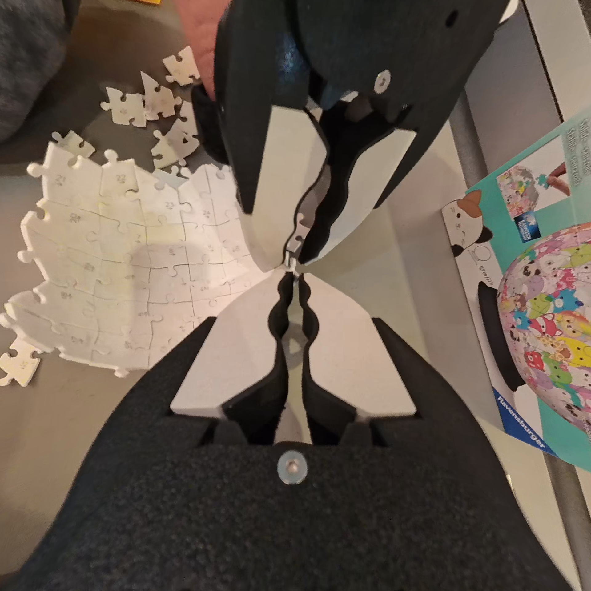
Between the point at (178,244) and the point at (113,296), the object deeper in the scene is the point at (178,244).
The distance between the lens and the point at (98,328) is 5.2 inches.
The point at (508,368) and the point at (514,227) differ in depth, and the closer of them is the point at (514,227).
The distance between the lens and the point at (524,123) is 9.3 inches.
